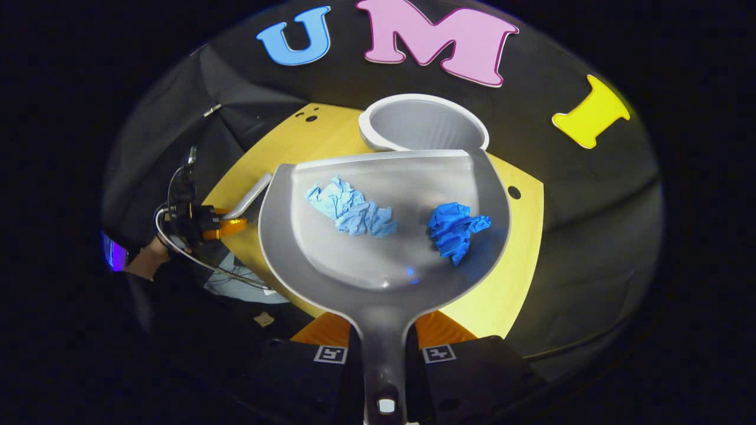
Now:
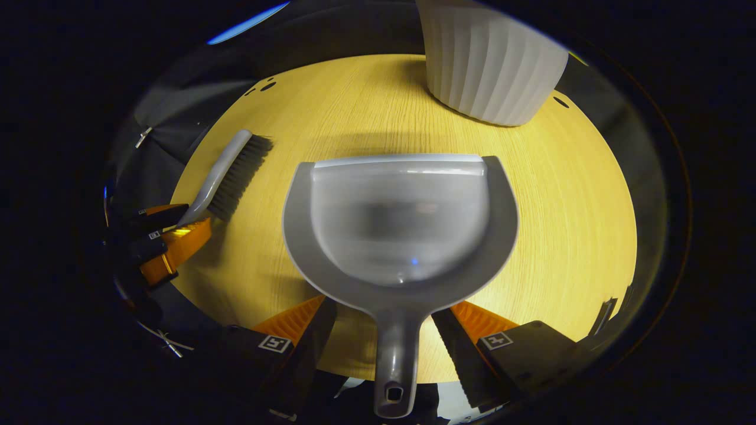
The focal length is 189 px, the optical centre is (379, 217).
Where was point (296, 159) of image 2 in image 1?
hidden
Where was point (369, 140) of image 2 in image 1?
hidden
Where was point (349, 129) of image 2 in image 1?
hidden
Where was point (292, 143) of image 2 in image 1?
hidden
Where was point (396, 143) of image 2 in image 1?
hidden
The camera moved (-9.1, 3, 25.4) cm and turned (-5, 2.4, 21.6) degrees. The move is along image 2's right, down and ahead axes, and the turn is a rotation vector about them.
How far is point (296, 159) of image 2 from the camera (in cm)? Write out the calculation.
In image 1: hidden, so can't triangulate
Depth ~ 23.0 cm
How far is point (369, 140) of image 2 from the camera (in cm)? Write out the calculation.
In image 1: hidden, so can't triangulate
Depth ~ 22.4 cm
